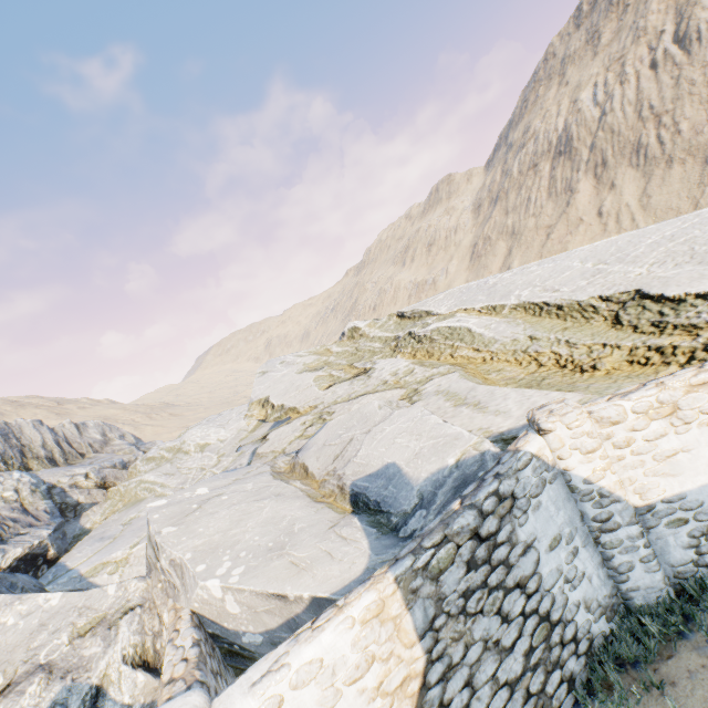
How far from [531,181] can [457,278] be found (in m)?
17.0

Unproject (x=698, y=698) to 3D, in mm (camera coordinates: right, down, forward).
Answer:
(4023, 4023, 4133)

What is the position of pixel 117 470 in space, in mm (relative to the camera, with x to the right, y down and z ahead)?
(-12426, 6140, 18625)

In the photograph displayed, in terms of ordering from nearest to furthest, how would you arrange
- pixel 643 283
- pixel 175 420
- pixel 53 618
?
pixel 53 618
pixel 643 283
pixel 175 420

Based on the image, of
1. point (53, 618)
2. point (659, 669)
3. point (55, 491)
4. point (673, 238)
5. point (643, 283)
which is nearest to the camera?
point (659, 669)

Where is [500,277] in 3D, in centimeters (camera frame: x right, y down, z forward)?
(516, -270, 1245)

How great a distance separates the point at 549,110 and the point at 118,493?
7444 centimetres

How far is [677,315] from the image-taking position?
7.88 meters

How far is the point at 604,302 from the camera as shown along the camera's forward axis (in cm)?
917

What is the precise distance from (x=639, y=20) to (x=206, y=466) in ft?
226

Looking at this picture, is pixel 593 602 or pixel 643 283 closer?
pixel 593 602

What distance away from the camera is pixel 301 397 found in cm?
1297

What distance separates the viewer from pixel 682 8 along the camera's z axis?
3847cm

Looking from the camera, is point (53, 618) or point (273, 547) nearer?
point (273, 547)

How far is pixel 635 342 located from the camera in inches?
325

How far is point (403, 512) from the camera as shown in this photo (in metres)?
5.72

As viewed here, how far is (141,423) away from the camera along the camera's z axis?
5806cm

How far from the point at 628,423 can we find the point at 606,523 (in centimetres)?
151

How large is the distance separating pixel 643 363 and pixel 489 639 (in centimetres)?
702

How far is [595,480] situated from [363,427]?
4118mm

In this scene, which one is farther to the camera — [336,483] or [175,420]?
[175,420]

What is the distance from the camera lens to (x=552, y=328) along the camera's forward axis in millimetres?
9750

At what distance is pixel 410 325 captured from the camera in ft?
43.8
